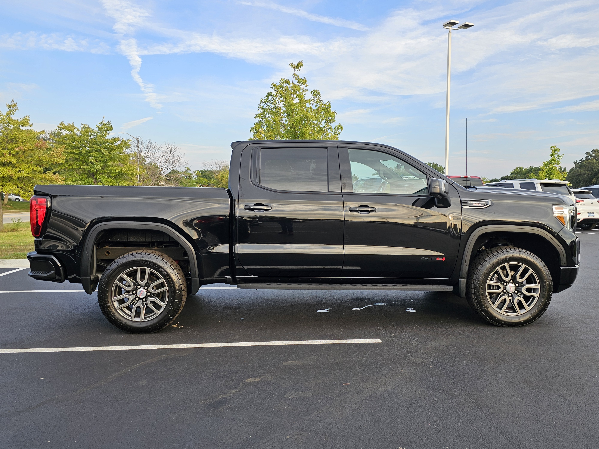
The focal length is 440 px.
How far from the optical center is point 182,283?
4.64 metres

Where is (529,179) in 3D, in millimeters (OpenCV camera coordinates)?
(7259, -1411, 13797)

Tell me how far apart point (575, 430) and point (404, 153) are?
307cm

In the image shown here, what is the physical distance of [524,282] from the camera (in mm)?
4824

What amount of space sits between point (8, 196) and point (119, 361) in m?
62.6

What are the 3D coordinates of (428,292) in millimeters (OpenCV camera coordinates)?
(1968, 1037, 6691)

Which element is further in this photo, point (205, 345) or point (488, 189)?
point (488, 189)

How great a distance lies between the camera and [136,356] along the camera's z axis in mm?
4035

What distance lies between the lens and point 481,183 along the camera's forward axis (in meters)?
15.2

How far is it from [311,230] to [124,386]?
2.28 meters

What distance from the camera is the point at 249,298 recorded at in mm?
6344

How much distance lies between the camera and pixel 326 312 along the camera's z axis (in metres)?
5.54

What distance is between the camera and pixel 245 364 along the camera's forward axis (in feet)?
12.5

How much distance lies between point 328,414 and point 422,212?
8.23 ft

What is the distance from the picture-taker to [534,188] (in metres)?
13.6

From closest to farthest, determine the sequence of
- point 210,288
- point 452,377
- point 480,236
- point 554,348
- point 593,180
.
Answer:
point 452,377 → point 554,348 → point 480,236 → point 210,288 → point 593,180

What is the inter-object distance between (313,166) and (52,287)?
496 centimetres

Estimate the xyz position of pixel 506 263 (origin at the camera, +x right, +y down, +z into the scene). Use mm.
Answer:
(2270, 429, 4785)

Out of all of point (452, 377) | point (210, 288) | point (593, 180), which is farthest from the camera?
point (593, 180)

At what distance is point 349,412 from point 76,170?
102 ft

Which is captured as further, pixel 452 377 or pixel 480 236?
pixel 480 236

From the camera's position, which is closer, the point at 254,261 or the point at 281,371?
the point at 281,371

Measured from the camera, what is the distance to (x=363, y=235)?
466 cm
